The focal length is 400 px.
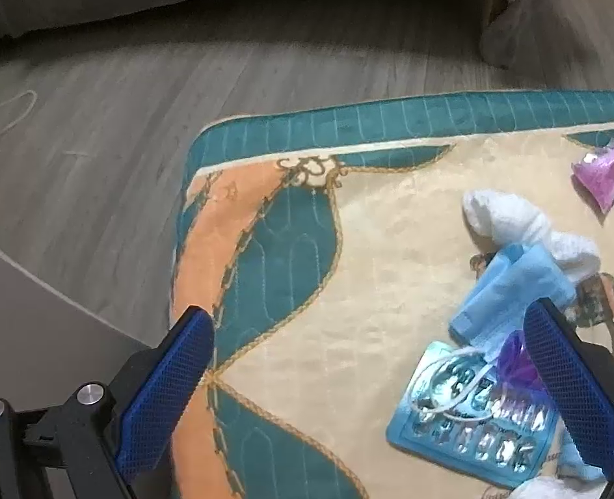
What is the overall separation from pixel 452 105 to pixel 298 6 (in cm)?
69.4

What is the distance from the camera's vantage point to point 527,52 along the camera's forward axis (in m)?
0.651

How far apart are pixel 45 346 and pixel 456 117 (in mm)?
343

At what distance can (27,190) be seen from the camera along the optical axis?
69.7cm

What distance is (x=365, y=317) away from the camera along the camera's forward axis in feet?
0.827

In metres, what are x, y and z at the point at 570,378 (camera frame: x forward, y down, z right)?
(0.076, 0.033, 0.059)

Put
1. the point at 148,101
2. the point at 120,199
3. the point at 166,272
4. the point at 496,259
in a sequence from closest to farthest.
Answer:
the point at 496,259
the point at 166,272
the point at 120,199
the point at 148,101

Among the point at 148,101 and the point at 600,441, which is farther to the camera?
the point at 148,101

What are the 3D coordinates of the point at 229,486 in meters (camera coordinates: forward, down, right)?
(0.214, 0.147, -0.052)

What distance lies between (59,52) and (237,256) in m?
1.117

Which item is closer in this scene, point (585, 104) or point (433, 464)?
point (433, 464)

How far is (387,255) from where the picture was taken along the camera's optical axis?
0.268 metres

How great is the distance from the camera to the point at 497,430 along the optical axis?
0.647 ft

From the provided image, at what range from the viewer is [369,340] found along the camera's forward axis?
24.5cm

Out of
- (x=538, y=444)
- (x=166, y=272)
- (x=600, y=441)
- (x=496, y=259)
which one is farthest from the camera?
(x=166, y=272)

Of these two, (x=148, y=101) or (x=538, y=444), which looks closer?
(x=538, y=444)

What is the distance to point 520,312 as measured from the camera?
0.210 meters

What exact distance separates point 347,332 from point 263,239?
0.089 meters

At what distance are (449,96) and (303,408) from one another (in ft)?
0.885

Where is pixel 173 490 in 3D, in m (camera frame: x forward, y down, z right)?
(0.221, 0.161, -0.093)

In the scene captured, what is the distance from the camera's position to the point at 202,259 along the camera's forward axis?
11.14 inches

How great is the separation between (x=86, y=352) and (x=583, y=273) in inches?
13.15

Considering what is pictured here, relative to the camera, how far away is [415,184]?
0.285m
